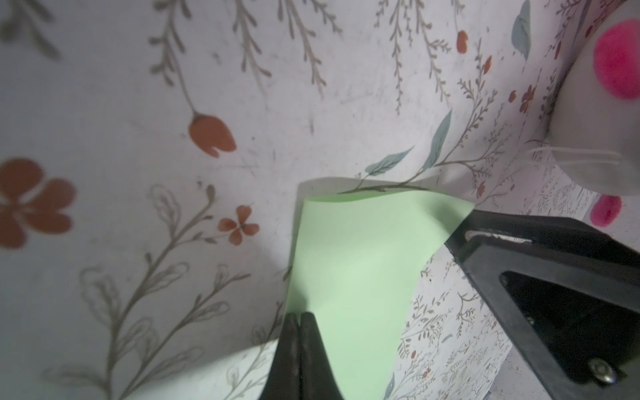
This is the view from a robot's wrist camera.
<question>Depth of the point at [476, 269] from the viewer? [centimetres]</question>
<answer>I'd say 9.9 centimetres.</answer>
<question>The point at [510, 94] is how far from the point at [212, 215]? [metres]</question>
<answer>It's about 0.176 metres.</answer>
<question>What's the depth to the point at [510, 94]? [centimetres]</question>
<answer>13.3 centimetres or so.</answer>
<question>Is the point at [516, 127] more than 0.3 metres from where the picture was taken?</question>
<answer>no</answer>
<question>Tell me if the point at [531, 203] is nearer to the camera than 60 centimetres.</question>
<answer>yes</answer>
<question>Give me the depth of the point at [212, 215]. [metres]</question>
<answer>Looks like 0.065 metres.</answer>
